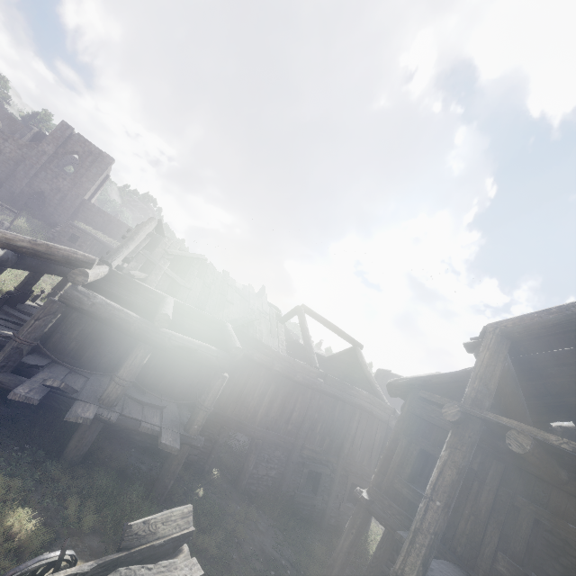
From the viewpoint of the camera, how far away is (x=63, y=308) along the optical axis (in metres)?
6.96

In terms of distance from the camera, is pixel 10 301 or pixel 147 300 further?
pixel 10 301

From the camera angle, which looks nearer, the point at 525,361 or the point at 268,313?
the point at 525,361

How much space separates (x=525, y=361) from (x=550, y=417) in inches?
125

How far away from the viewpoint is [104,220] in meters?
35.4

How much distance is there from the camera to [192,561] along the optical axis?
500 centimetres

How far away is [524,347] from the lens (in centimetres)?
598

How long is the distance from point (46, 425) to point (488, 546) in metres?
10.6

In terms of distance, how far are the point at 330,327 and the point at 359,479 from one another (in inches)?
315

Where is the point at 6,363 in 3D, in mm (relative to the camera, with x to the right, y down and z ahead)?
(-6207, 1658, 6355)

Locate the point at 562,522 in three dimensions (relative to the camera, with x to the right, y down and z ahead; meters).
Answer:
(4.95, 4.24, 5.21)

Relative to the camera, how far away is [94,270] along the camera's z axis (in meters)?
7.74

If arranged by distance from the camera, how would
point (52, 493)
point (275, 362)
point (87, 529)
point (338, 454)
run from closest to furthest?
point (87, 529), point (52, 493), point (275, 362), point (338, 454)

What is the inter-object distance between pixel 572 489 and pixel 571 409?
116 inches

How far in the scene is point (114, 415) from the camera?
6.99m

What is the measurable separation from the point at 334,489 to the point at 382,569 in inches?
149

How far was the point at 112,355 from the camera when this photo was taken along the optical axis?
914cm

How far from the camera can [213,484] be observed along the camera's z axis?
9828mm

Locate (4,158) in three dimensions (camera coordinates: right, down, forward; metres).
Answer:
(-29.68, -13.54, 30.20)

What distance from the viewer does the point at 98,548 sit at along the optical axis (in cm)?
514

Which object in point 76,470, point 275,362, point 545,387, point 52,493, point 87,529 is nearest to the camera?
point 87,529

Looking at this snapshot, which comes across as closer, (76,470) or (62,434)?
(76,470)

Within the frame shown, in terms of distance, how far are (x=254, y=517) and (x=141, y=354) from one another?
265 inches
